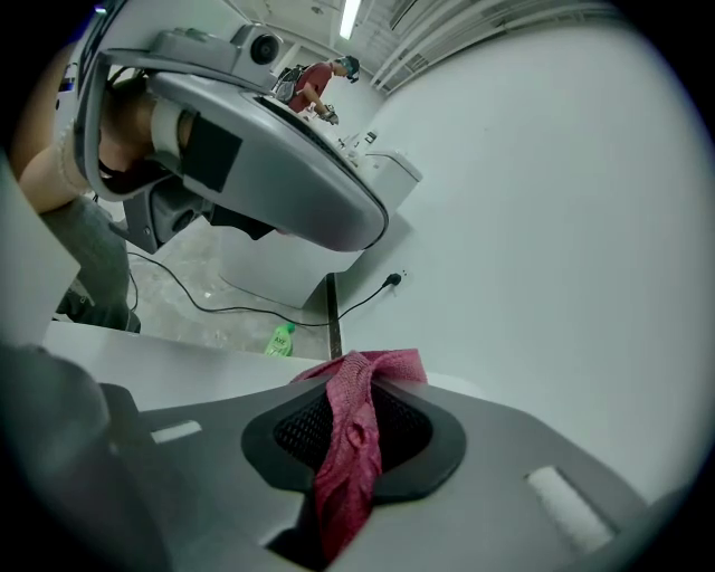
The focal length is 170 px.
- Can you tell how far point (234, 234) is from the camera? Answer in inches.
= 18.0
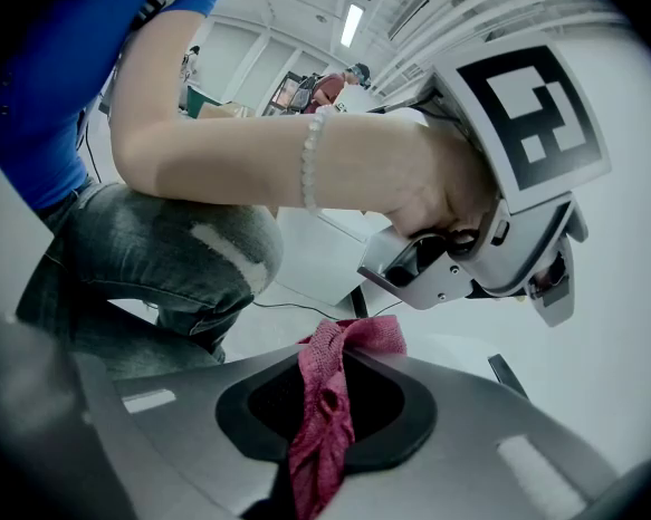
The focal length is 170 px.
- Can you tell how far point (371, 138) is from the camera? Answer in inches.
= 3.0
